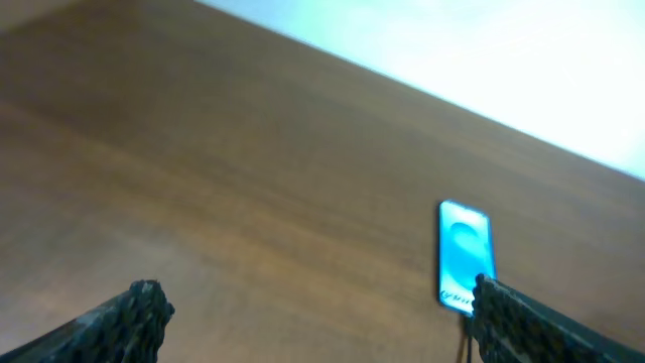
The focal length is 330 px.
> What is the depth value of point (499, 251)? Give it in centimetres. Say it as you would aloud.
forty-four centimetres
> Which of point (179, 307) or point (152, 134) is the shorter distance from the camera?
point (179, 307)
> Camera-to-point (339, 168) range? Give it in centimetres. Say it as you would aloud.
forty-six centimetres
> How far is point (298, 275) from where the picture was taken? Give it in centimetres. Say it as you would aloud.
thirty-five centimetres
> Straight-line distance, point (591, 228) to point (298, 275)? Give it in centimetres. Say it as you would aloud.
fifty centimetres
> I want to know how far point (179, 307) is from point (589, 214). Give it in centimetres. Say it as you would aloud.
sixty-four centimetres
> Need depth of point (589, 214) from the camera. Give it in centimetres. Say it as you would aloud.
fifty-five centimetres
